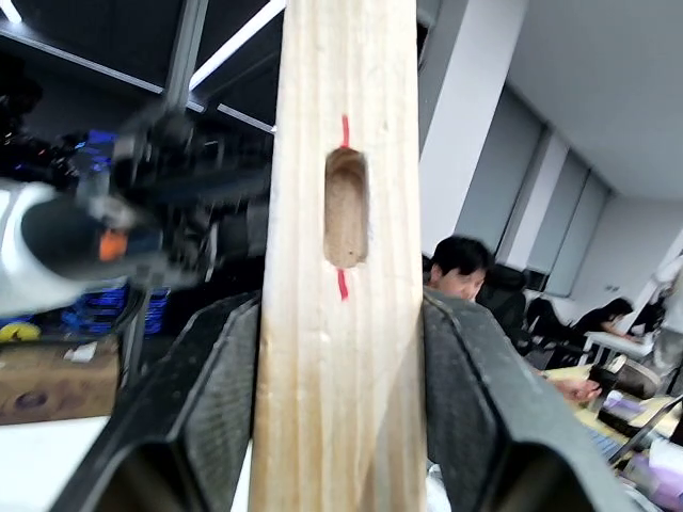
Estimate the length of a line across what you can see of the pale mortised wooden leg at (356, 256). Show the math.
Physical size ≈ 4.0 cm
Edge pixels: (266, 256), (419, 256)
Apparent size = 419 − 266 = 153 px
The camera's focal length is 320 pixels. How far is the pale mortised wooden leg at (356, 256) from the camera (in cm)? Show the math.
Depth = focal length × physical size / apparent size = 320 × 4.0 / 153 = 8.4 cm
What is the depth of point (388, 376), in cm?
7.8
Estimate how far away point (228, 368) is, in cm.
6.5
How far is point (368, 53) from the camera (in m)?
0.10
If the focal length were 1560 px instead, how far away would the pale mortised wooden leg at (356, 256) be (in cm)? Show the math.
Depth = focal length × physical size / apparent size = 1560 × 4.0 / 153 = 40.8 cm
